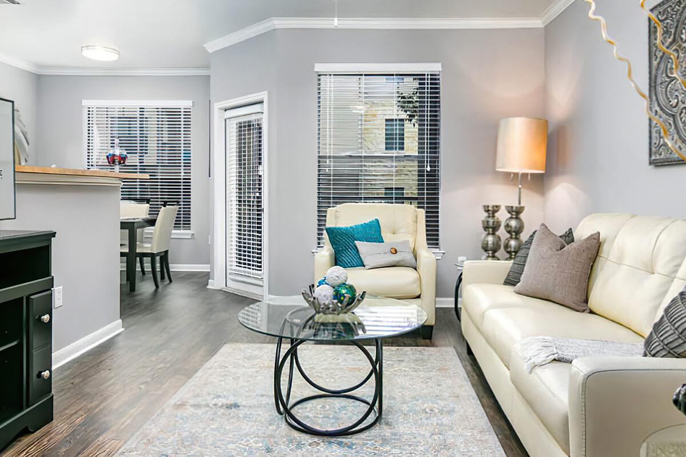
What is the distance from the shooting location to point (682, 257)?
1999mm

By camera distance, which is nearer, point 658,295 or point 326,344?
point 658,295

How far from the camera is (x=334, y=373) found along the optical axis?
281 cm

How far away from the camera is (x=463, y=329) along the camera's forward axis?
3305 mm

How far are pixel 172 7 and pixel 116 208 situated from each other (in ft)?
6.52

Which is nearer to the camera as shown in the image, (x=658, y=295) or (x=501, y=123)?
(x=658, y=295)

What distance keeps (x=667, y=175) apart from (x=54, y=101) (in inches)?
277

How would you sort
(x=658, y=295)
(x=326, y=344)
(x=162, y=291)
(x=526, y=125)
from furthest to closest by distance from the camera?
(x=162, y=291) > (x=526, y=125) > (x=326, y=344) > (x=658, y=295)

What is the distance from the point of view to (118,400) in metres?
2.44

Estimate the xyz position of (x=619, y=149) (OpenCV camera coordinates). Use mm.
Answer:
(1817, -521, 3209)

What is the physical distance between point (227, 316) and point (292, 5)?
280 cm

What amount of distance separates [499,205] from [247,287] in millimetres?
2702

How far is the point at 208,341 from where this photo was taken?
11.4ft

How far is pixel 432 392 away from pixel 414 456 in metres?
0.66

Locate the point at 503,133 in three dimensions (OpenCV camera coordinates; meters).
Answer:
(1.38, -0.81, 4.20)

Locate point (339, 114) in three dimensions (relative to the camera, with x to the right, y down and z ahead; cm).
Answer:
(-3, -111, 475)

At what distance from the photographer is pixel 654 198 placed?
2842 mm

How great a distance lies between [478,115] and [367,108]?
106 centimetres

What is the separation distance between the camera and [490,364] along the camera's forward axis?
243 cm

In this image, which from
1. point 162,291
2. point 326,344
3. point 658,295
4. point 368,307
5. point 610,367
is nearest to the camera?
point 610,367

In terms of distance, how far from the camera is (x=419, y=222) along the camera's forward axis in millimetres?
4168

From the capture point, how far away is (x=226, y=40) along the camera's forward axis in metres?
5.18

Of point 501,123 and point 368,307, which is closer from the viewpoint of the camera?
point 368,307
